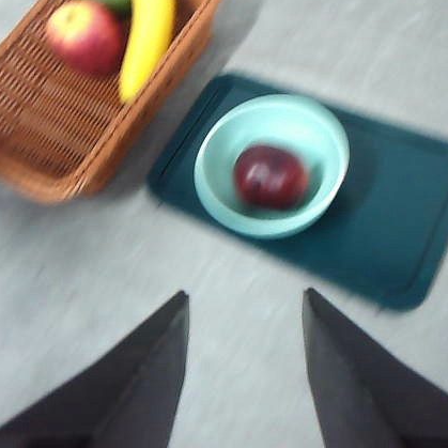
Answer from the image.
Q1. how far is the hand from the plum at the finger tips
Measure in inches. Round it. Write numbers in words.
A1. ten inches

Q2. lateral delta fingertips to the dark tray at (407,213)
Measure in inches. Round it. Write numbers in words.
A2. right by five inches

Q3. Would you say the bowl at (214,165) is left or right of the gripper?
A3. left

